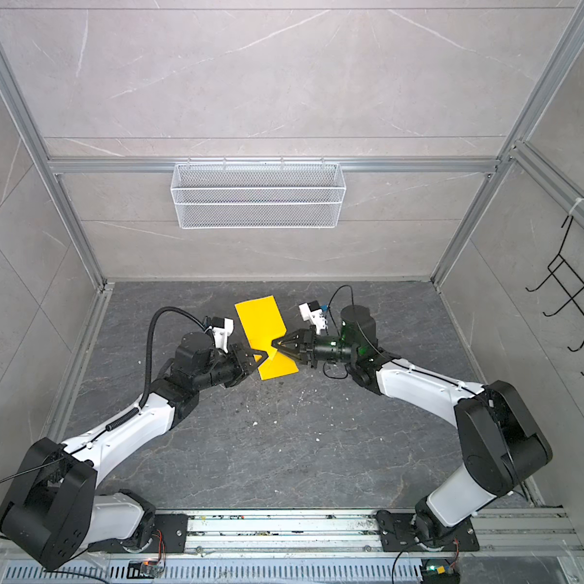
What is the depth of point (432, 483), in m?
0.82
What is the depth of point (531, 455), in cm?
46.9
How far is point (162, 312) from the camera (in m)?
0.70
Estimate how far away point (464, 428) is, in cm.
48.0
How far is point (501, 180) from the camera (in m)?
0.96
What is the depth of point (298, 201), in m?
0.90
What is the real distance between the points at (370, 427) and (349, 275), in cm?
56.2
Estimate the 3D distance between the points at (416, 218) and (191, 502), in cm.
100.5
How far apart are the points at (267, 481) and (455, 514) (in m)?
0.38
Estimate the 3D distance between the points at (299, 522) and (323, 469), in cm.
12.9
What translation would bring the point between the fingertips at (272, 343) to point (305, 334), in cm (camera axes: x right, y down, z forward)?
6.6, -2.7, -6.7
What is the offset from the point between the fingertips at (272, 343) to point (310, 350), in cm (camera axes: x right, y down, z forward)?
7.3, 0.6, -8.3
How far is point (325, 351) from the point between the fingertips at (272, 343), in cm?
12.5
